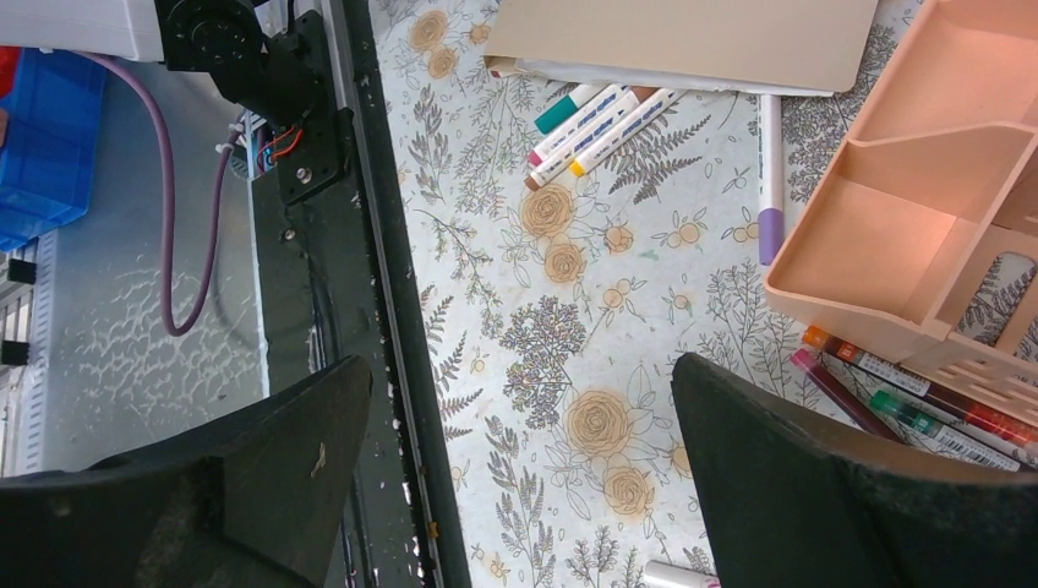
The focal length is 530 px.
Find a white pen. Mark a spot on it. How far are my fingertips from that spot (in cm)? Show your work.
Where the fingertips would meet: pixel (521, 365), depth ≈ 14.9 cm
White pen: pixel (650, 109), depth ≈ 34.0 cm
Forward = object depth - fingertip depth = 34.0 - 14.9 = 19.1 cm
Right of the fingertips ≈ 8.2 cm
Down from the fingertips ≈ -14.1 cm
Total distance = sqrt(forward^2 + right^2 + down^2) = sqrt(19.1^2 + 8.2^2 + (-14.1)^2) = 25.1 cm
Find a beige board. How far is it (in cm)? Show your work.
Position in the image: (758, 45)
Edges: (487, 47), (863, 47)
Apparent span = 863 - 487 = 376 px
Real span ≈ 23.3 cm
Depth = focal length * real span / apparent span = 530 * 23.3 / 376 = 32.8 cm
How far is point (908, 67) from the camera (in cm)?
25.8
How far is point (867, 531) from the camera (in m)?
0.07
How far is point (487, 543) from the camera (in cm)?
33.4
